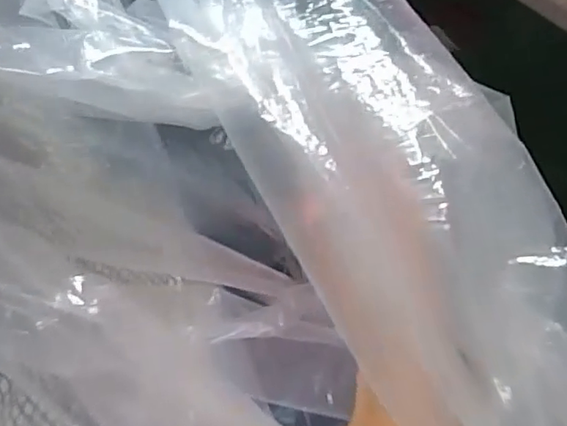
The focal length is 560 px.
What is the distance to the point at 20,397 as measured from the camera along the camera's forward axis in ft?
0.73

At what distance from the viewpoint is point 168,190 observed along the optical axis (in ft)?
0.94

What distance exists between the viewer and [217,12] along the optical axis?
0.555 feet

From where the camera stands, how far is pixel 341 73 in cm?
16.8

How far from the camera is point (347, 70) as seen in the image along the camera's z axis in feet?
0.55
